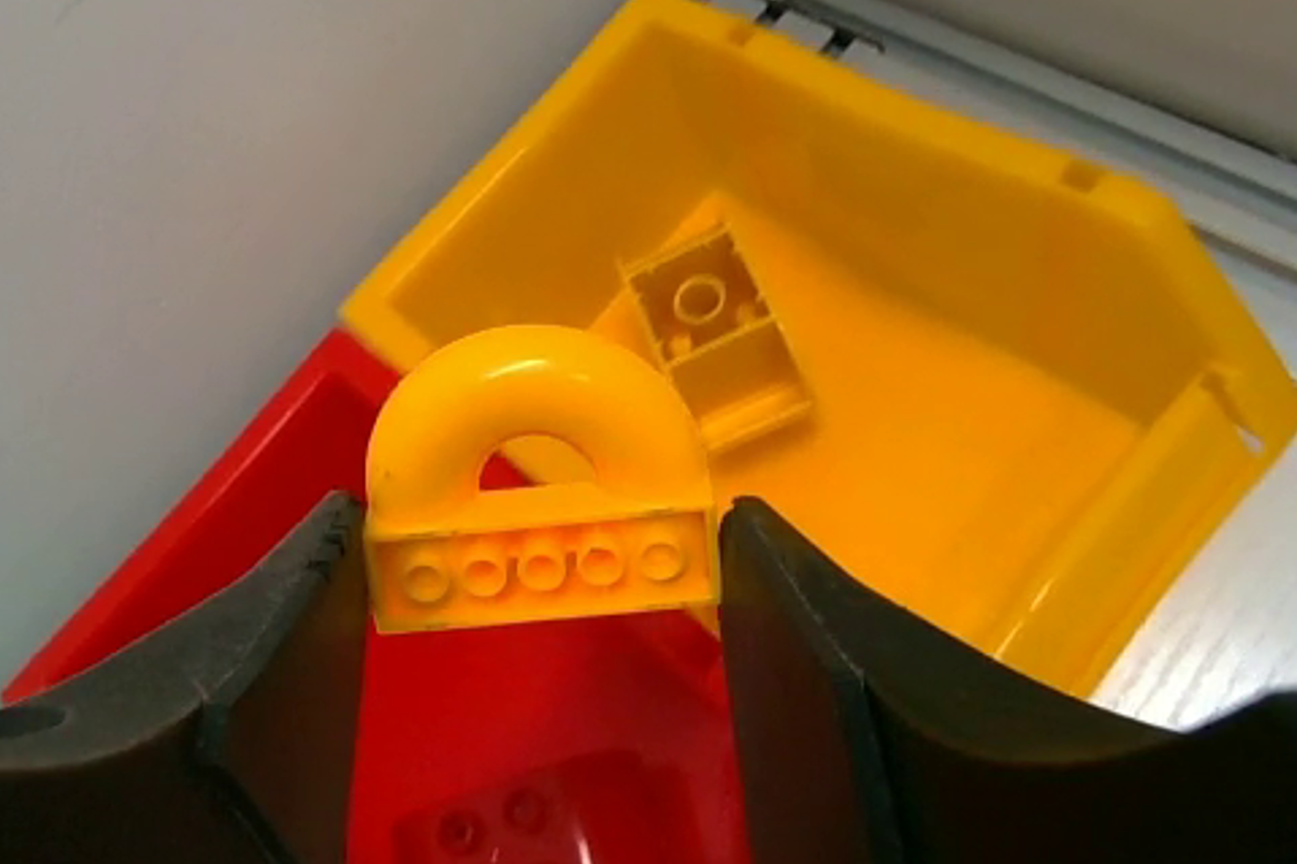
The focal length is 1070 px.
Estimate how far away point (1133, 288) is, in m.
0.221
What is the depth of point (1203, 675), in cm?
23.6
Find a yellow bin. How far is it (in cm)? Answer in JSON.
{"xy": [943, 337], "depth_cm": 28.5}
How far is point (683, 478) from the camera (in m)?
0.140
